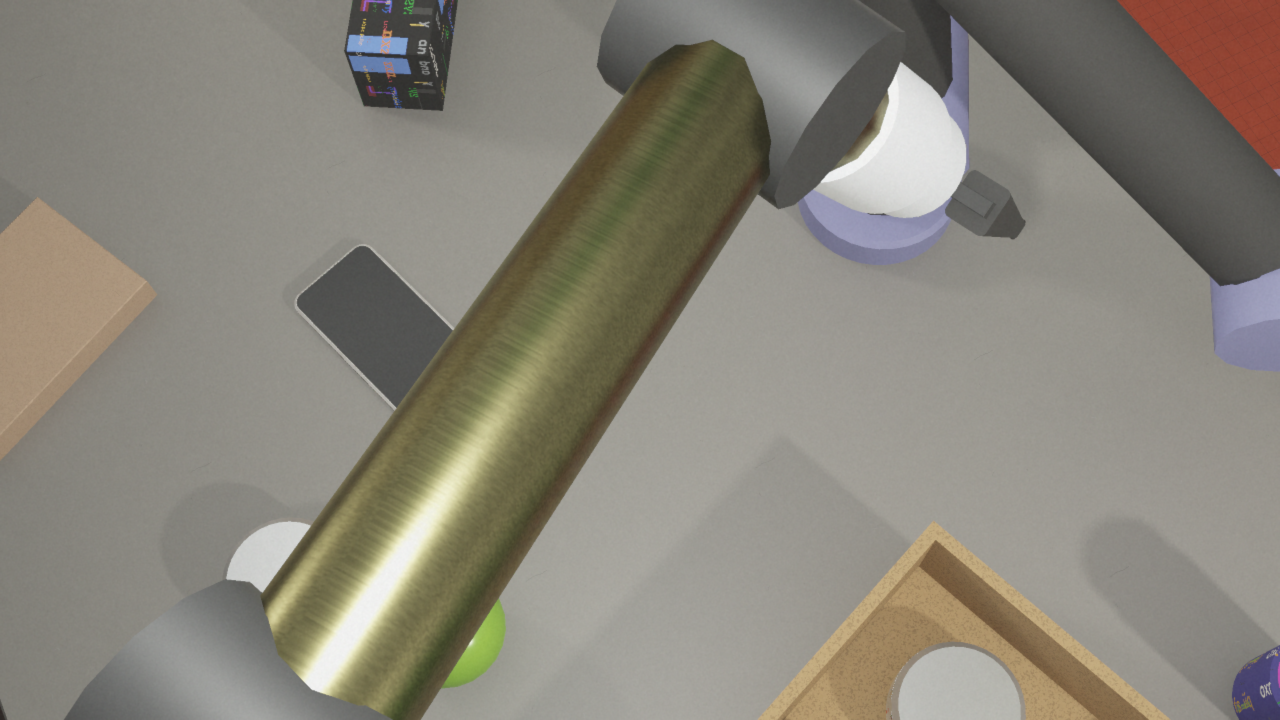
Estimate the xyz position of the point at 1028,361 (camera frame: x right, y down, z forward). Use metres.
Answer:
(0.276, 0.001, 1.120)

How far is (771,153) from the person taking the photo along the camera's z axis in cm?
55.6

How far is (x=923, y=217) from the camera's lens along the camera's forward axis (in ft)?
3.684

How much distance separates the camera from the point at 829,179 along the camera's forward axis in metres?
0.650

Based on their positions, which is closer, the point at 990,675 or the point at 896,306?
the point at 990,675

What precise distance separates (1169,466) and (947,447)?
153 millimetres

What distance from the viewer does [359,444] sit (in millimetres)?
1106

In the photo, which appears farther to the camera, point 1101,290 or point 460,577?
point 1101,290

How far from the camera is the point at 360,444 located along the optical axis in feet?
3.630

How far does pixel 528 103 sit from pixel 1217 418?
551mm

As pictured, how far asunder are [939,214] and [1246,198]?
10.35 inches

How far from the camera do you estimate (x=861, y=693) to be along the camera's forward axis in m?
1.036

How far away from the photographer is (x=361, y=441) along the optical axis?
1.107m

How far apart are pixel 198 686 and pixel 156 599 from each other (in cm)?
68.7

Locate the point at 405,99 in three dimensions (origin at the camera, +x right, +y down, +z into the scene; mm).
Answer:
(-176, -196, 1188)

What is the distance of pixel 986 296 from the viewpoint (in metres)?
1.138

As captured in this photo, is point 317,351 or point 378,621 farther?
point 317,351
